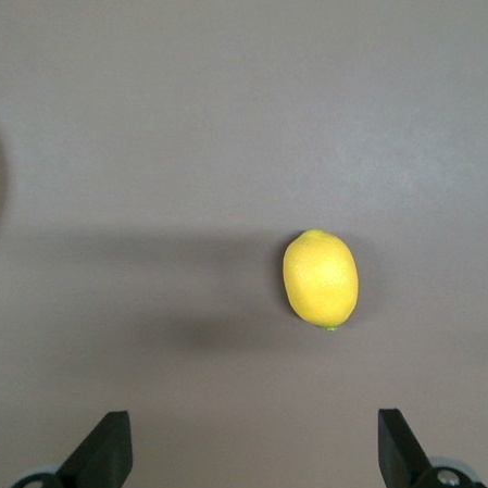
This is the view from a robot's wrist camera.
The lemon @ (x=318, y=279) less wide than 9 cm?
Options: No | Yes
Yes
For this image, determine the depth of the lemon @ (x=318, y=279).
Options: 35 cm | 13 cm | 21 cm | 56 cm
35 cm
